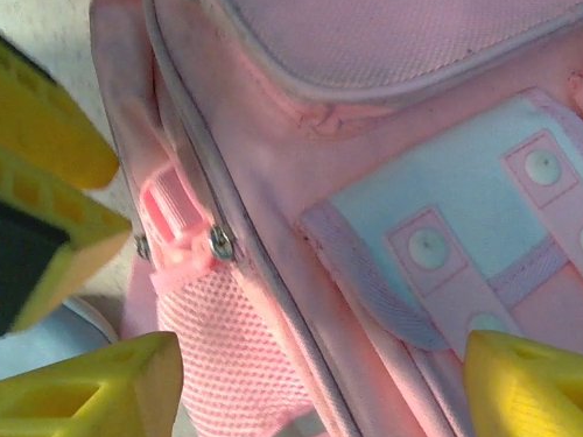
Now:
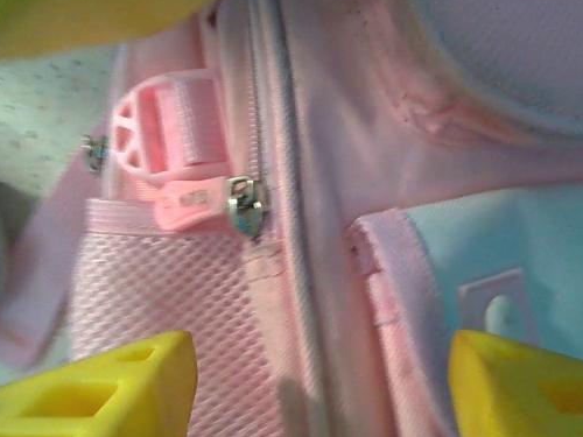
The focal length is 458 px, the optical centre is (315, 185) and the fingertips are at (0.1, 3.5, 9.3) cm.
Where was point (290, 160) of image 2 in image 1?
[235, 198]
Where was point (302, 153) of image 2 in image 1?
[240, 190]
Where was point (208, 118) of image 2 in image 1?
[181, 195]
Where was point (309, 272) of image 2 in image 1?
[272, 266]
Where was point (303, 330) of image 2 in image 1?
[282, 305]
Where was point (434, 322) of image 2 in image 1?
[369, 265]
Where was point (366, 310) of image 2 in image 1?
[324, 273]
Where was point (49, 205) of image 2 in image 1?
[131, 296]
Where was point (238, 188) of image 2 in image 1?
[210, 232]
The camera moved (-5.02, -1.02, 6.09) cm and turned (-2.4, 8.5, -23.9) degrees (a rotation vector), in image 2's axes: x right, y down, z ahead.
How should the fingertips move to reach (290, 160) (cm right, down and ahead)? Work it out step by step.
In image 1: (235, 198)
Lens distortion: small
With the camera's turn undone = (235, 198) rotated by (2.4, -8.5, 23.9) degrees = (170, 130)
Parallax in x = 170 - 290 = -120 px
Pixels from centre = 170 - 315 = -145 px
Depth = (focal length * move right - pixels from centre * move ahead) / parallax = (458 * (-5.02) - (-145) * 6.09) / (-120) = (-2299.16 - (-883.05)) / (-120) = -1416.11 / (-120) = 11.8 cm
Right of the camera = (x - centre x) * depth / focal length = (290 - 315) * 11.8 / 458 = -0.6 cm
Down from the camera = (y - centre y) * depth / focal length = (160 - 185) * 11.8 / 458 = -0.6 cm
Offset = (right, down, depth) - fingertips = (-0.6, -0.6, 11.8) - (0.1, 3.5, 9.3) = (-0.7, -4.1, 2.5) cm
Between the fingers? no
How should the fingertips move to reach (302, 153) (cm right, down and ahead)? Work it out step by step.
In image 1: (240, 190)
Lens distortion: small
With the camera's turn undone = (240, 190) rotated by (2.4, -8.5, 23.9) degrees = (178, 125)
Parallax in x = 178 - 302 = -124 px
Pixels from centre = 178 - 315 = -137 px
Depth = (focal length * move right - pixels from centre * move ahead) / parallax = (458 * (-5.02) - (-137) * 6.09) / (-124) = (-2299.16 - (-834.33)) / (-124) = -1464.83 / (-124) = 11.8 cm
Right of the camera = (x - centre x) * depth / focal length = (302 - 315) * 11.8 / 458 = -0.3 cm
Down from the camera = (y - centre y) * depth / focal length = (153 - 185) * 11.8 / 458 = -0.8 cm
Offset = (right, down, depth) - fingertips = (-0.3, -0.8, 11.8) - (0.1, 3.5, 9.3) = (-0.4, -4.3, 2.5) cm
Between the fingers? no
